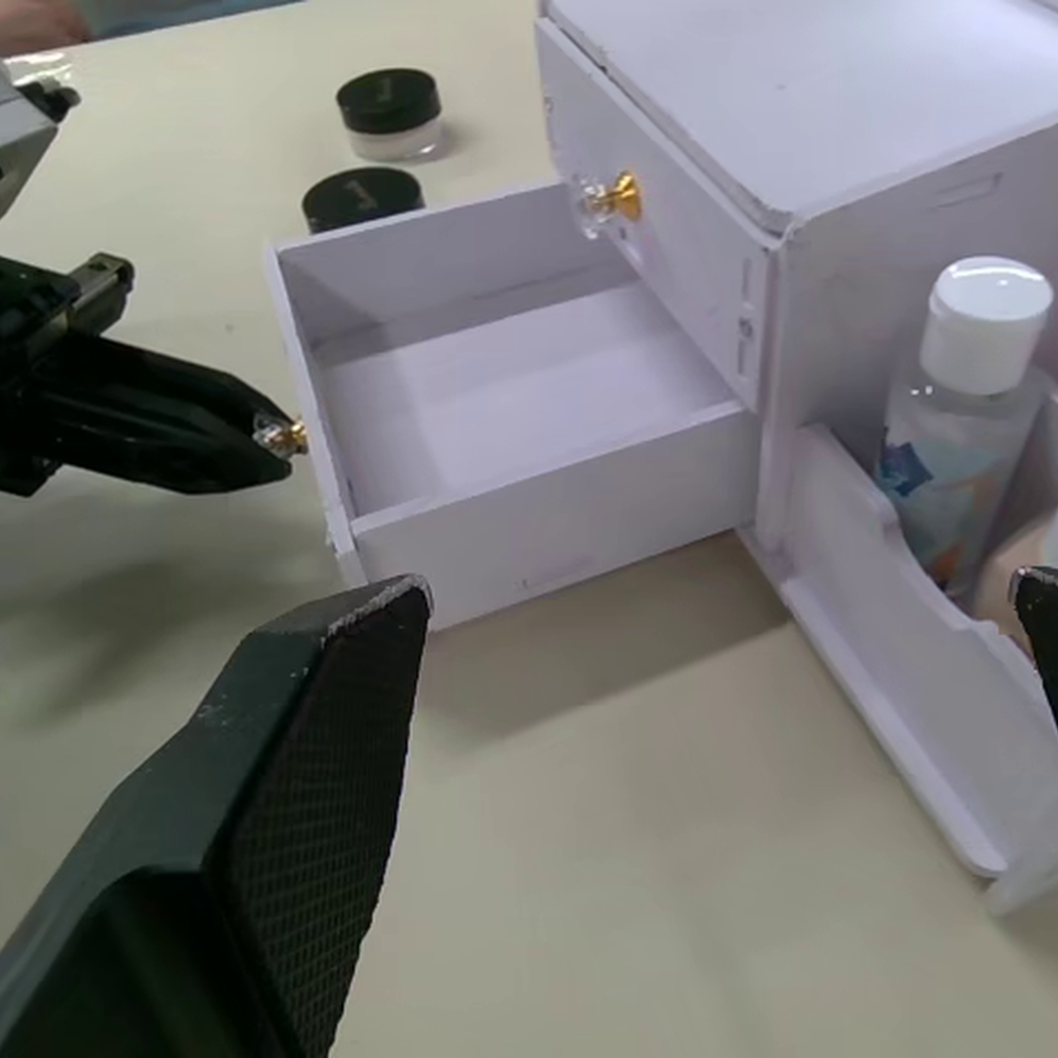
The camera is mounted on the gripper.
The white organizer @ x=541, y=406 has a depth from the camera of 30 cm.
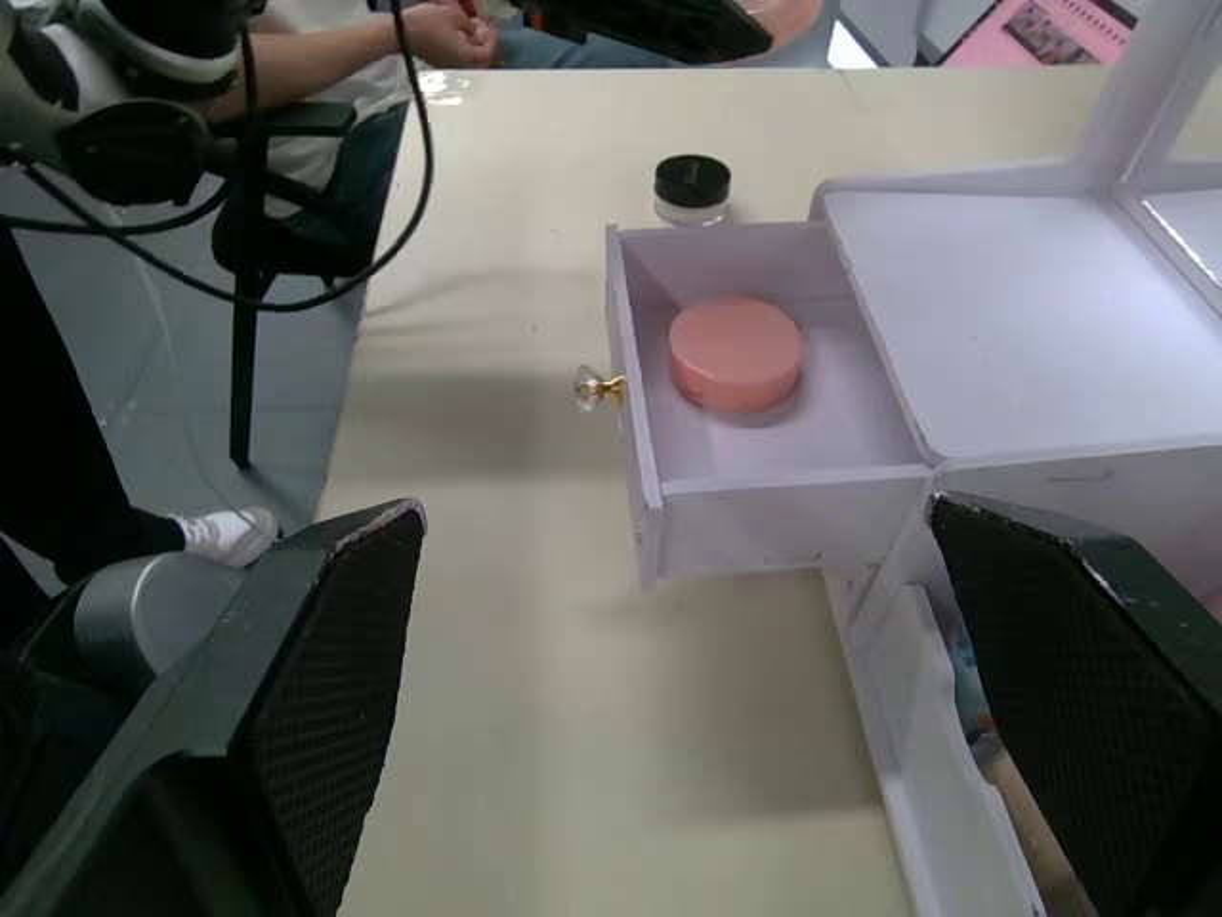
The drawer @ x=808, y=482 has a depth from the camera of 22 cm.
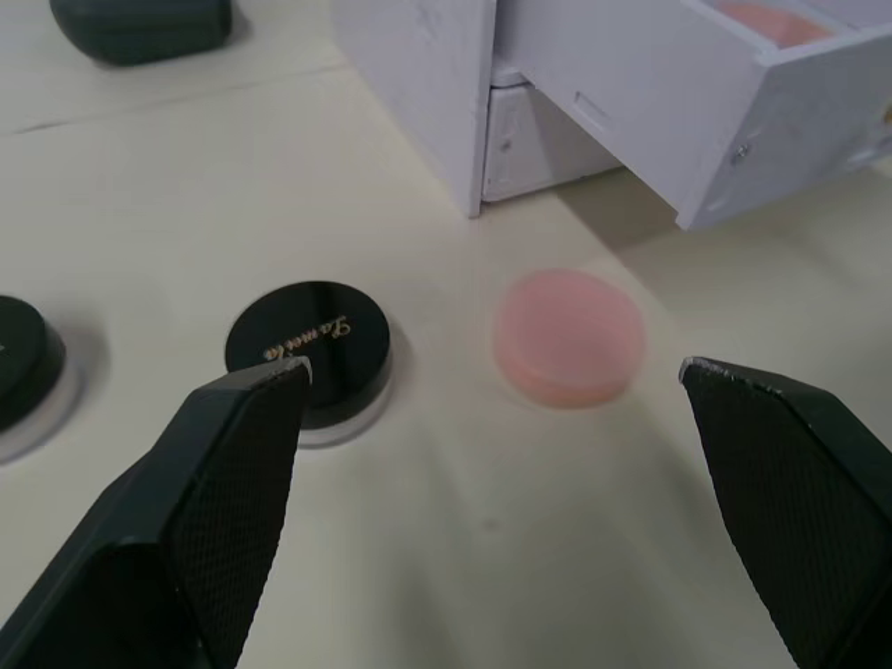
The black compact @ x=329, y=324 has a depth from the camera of 19 cm.
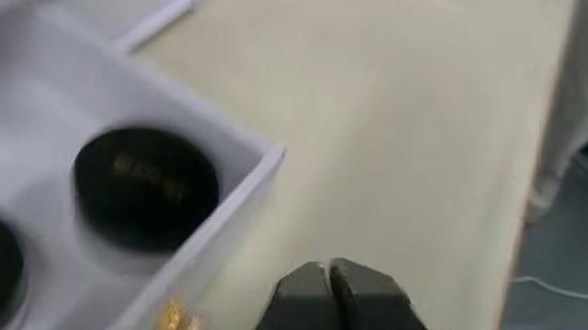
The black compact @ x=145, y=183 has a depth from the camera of 19 cm.
